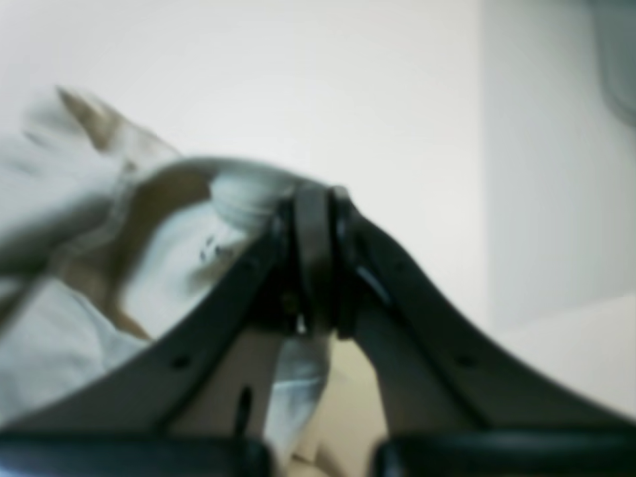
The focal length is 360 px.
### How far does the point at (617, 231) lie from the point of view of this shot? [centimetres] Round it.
Its depth is about 26 centimetres.

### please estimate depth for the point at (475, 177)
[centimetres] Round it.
Somewhere near 28 centimetres.

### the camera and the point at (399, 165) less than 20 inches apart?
yes

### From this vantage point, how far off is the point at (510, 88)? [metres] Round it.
Somewhere near 0.30 metres.

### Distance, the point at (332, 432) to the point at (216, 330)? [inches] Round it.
I get 8 inches.

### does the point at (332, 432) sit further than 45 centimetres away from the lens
no

